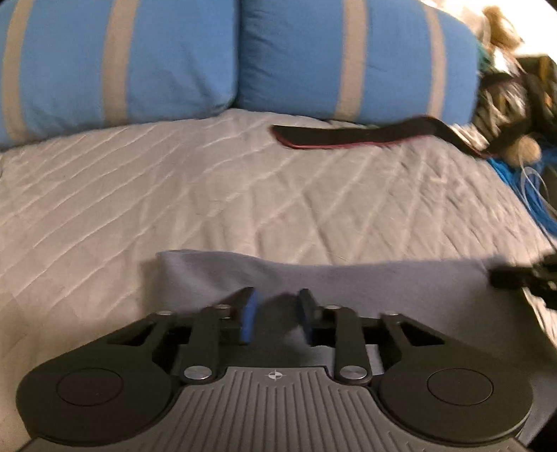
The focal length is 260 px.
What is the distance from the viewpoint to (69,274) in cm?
16.9

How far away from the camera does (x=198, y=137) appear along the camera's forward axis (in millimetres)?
334

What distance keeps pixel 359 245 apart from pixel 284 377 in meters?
0.202

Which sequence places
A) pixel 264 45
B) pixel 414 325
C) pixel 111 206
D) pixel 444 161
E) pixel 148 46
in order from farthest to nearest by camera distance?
1. pixel 444 161
2. pixel 264 45
3. pixel 148 46
4. pixel 111 206
5. pixel 414 325

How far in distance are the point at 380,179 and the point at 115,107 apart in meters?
0.411

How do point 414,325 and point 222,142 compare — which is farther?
point 222,142

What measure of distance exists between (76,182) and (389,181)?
413 mm

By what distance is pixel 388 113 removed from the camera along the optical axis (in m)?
0.447

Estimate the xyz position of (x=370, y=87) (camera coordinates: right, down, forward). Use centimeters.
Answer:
(16.6, -25.1, 41.3)

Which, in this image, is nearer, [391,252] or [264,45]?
[391,252]

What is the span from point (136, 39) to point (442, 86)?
58.5cm

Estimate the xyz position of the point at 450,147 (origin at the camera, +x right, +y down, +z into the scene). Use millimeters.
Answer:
(351, -163, 442)

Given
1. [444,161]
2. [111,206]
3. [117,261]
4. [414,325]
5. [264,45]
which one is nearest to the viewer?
[414,325]

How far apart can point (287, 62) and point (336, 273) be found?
357 millimetres

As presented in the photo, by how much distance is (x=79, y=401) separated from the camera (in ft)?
0.125

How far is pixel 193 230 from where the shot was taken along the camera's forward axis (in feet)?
0.722

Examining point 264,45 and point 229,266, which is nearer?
point 229,266

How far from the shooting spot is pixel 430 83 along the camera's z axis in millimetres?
427

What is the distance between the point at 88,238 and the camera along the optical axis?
0.198 meters

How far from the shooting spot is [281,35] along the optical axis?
342 millimetres

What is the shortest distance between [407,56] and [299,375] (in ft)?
1.813

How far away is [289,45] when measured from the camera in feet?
1.157

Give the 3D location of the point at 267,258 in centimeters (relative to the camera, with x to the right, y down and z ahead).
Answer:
(-0.9, 2.6, 21.5)
